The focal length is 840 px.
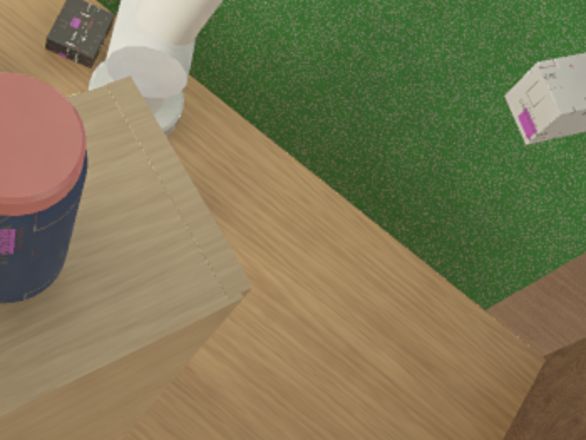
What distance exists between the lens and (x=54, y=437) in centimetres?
59.3

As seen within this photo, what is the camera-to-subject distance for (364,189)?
174.2 cm

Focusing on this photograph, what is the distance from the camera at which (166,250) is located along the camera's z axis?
0.487 m

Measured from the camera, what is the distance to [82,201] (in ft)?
1.579

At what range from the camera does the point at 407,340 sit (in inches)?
46.94

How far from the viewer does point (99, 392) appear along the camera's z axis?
51.8 centimetres

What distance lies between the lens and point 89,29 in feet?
3.930

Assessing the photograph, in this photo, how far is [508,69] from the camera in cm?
134.2

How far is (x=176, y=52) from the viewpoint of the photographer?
3.322ft
